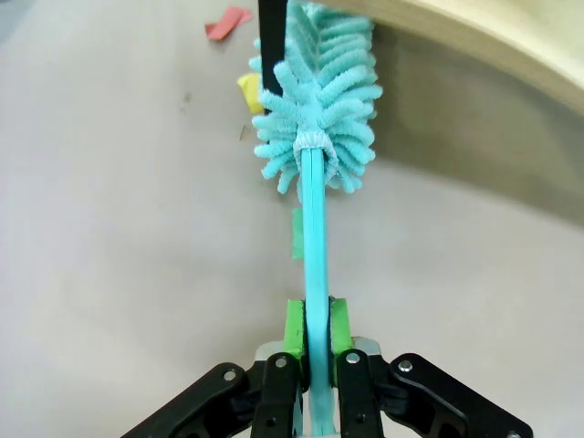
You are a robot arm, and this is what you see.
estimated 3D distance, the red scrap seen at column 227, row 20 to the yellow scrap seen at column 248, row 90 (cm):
8.9
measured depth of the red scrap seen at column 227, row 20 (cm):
26.6
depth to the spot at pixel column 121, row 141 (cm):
24.3
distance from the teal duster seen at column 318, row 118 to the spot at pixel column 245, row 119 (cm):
12.6
